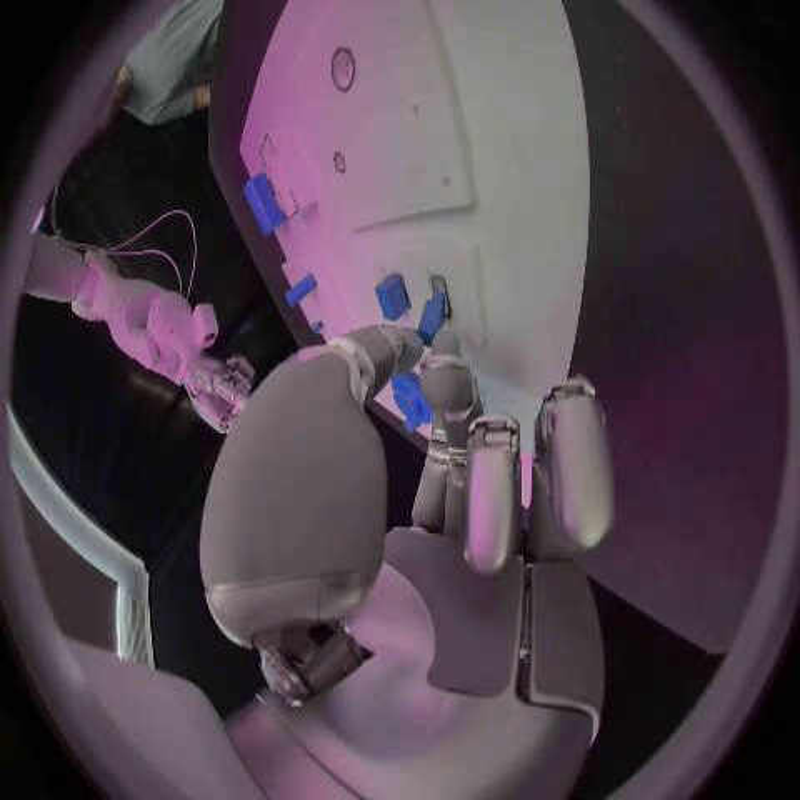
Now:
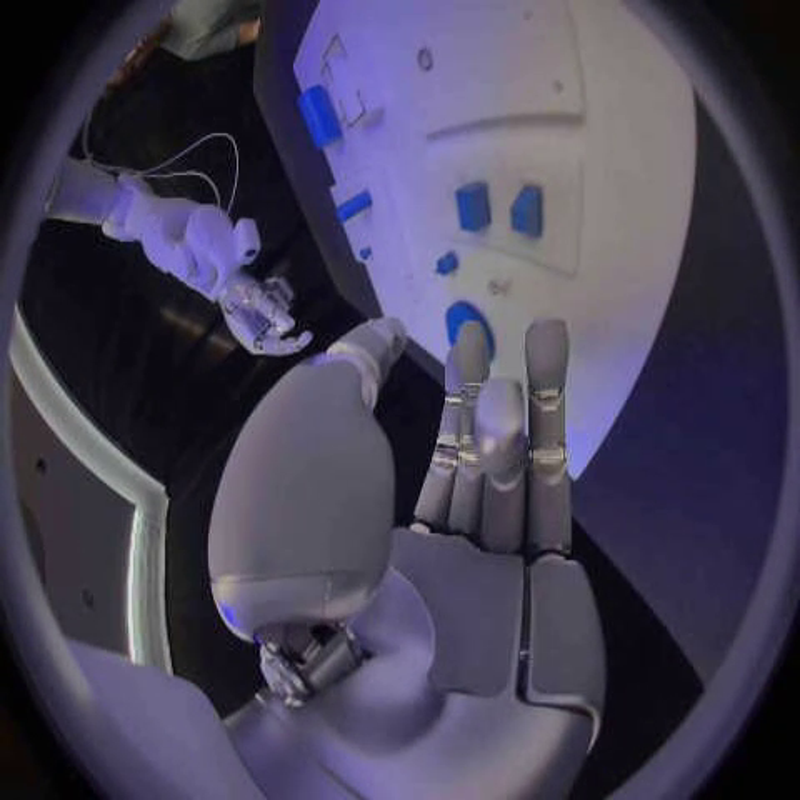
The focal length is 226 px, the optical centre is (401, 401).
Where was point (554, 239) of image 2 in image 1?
[461, 319]
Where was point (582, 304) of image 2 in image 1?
[497, 367]
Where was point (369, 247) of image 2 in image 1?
[320, 321]
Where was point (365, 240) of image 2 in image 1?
[317, 315]
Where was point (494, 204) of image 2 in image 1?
[409, 292]
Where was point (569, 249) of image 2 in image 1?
[476, 325]
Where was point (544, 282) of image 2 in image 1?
[463, 352]
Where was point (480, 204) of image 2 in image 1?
[399, 293]
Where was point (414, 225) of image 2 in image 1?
[353, 307]
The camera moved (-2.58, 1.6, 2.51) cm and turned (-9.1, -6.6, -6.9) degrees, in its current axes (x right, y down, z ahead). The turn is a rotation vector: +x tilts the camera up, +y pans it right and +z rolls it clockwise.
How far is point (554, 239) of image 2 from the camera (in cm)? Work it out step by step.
Match in image 1: (461, 319)
Lens distortion: too large to triangulate
Depth by eye ≈ 9.4 cm
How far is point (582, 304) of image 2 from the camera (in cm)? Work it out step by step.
Match in image 1: (497, 367)
Lens distortion: too large to triangulate
Depth by eye ≈ 10.5 cm
